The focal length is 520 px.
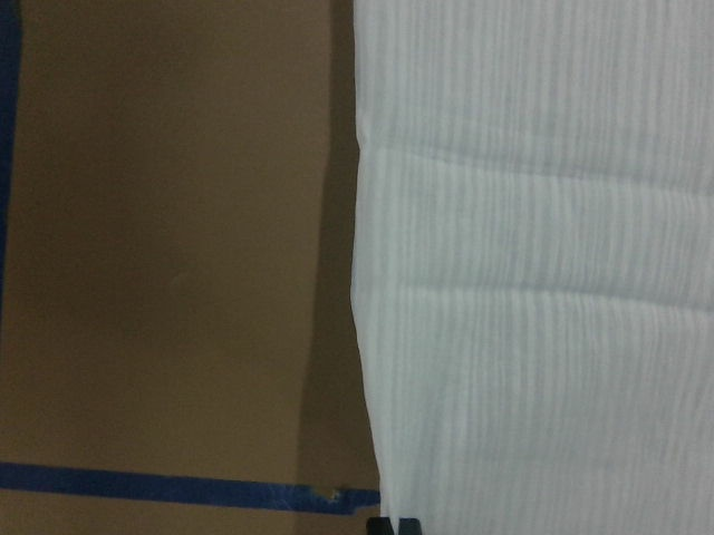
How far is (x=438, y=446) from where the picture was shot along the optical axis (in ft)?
0.618

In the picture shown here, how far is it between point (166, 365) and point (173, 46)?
0.113 metres

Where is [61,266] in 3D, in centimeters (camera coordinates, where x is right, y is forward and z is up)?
(-10.5, 18.3, 0.1)

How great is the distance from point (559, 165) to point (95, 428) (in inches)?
7.59

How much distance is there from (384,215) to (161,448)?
0.116 meters

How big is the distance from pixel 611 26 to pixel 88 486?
252 millimetres

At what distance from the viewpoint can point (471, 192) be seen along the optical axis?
0.612 ft

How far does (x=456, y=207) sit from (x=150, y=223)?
10.9 cm

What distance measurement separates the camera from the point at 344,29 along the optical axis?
0.185 m

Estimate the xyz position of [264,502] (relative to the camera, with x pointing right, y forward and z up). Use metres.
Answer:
(-0.034, 0.189, -0.084)

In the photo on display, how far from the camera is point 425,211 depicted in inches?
7.29

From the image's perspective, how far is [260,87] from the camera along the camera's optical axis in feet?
0.604

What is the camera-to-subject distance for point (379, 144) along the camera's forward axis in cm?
18.4

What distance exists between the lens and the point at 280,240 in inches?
7.34

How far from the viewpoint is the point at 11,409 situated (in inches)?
7.24

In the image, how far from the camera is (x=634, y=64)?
0.189 m

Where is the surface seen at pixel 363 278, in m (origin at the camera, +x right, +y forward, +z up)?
(0.002, 0.184, -0.003)

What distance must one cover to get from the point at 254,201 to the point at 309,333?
52mm
